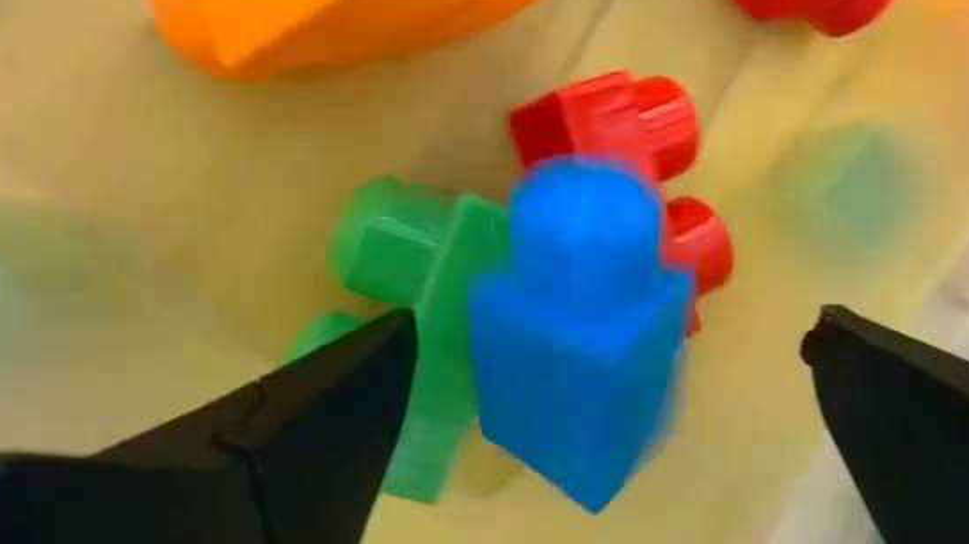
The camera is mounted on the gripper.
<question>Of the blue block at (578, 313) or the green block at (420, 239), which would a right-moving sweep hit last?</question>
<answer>the blue block</answer>
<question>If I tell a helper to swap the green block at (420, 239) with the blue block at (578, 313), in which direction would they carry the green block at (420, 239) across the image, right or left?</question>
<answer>right</answer>
